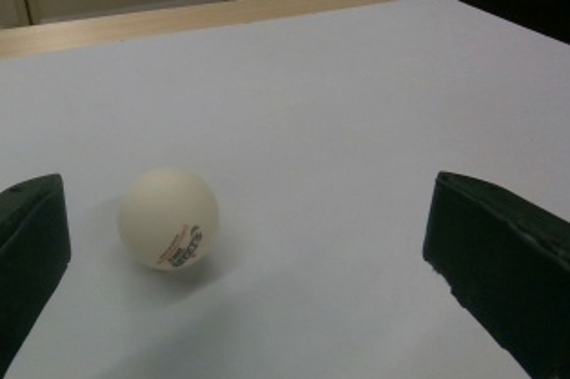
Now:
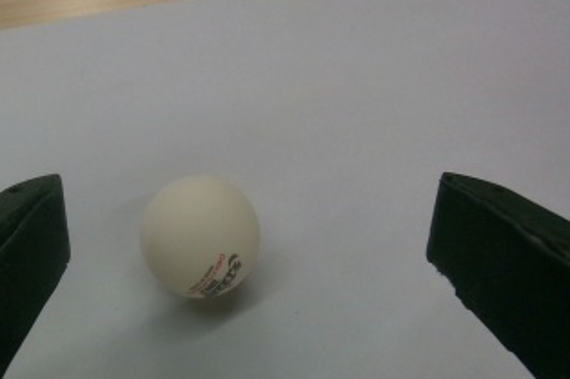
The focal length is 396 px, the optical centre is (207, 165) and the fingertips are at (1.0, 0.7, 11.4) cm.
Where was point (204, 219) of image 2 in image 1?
[170, 199]
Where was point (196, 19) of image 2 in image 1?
[169, 50]
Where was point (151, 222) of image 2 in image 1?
[125, 207]
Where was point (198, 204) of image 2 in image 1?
[166, 187]
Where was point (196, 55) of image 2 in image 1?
[170, 80]
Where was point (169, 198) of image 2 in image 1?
[141, 184]
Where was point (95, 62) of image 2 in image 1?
[76, 87]
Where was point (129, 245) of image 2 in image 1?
[110, 233]
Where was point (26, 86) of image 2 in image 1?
[14, 106]
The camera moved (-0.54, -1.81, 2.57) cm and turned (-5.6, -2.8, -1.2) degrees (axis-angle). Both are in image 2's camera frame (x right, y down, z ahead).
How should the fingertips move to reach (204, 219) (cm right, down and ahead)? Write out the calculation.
In image 1: (170, 199)
Lens distortion: small
With the camera's turn undone = (170, 199) rotated by (5.6, 2.8, 1.2) degrees = (189, 160)
Shift in y = 160 - 219 = -59 px
Pixels from centre = 160 - 165 = -5 px
Depth = (focal length * move down - pixels from centre * move ahead) / shift = (396 * (-1.81) - (-5) * 2.57) / (-59) = (-716.76 - (-12.85)) / (-59) = -703.91 / (-59) = 11.9 cm
Right of the camera = (x - centre x) * depth / focal length = (204 - 207) * 11.9 / 396 = -0.1 cm
Down from the camera = (y - centre y) * depth / focal length = (219 - 165) * 11.9 / 396 = 1.6 cm
From the fingertips = (right, down, depth) - fingertips = (-0.1, 1.6, 11.9) - (1.0, 0.7, 11.4) = (-1.1, 0.9, 0.5) cm
Between the fingers? maybe
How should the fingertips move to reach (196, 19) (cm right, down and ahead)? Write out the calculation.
In image 1: (169, 50)
Lens distortion: small
With the camera's turn undone = (169, 50) rotated by (5.6, 2.8, 1.2) degrees = (190, 7)
Shift in y = 7 - 19 = -12 px
Pixels from centre = 7 - 165 = -158 px
Depth = (focal length * move down - pixels from centre * move ahead) / shift = (396 * (-1.81) - (-158) * 2.57) / (-12) = (-716.76 - (-406.06)) / (-12) = -310.7 / (-12) = 25.9 cm
Right of the camera = (x - centre x) * depth / focal length = (196 - 207) * 25.9 / 396 = -0.7 cm
Down from the camera = (y - centre y) * depth / focal length = (19 - 165) * 25.9 / 396 = -9.5 cm
From the fingertips = (right, down, depth) - fingertips = (-0.7, -9.5, 25.9) - (1.0, 0.7, 11.4) = (-1.7, -10.2, 14.5) cm
Between the fingers? no
